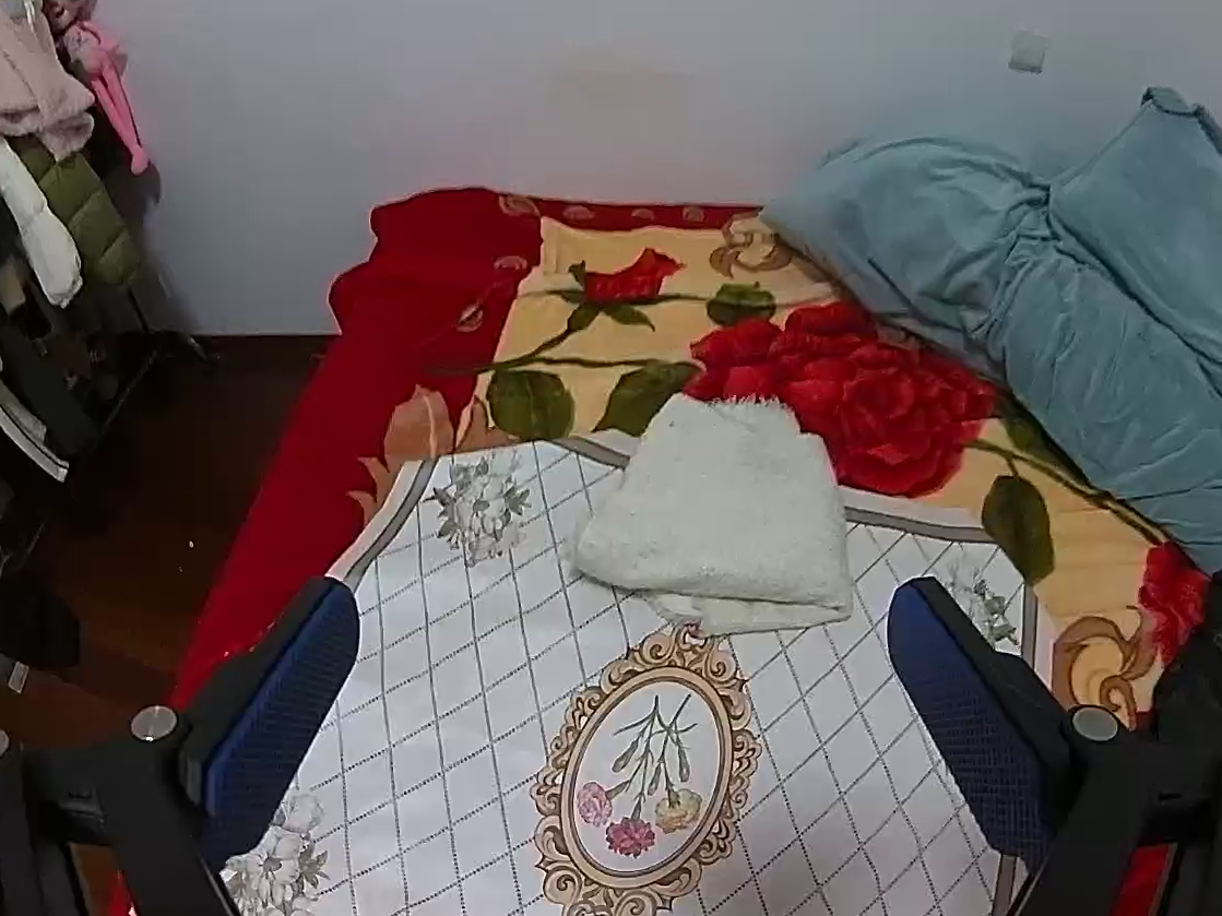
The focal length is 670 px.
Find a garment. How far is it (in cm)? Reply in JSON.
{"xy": [720, 522], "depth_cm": 73.1}
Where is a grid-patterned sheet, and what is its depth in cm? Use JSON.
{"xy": [392, 891], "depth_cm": 47.8}
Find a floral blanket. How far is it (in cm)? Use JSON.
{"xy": [495, 320], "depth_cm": 110.1}
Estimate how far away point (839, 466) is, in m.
0.86
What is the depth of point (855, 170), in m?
0.99
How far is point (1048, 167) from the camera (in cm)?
92.2
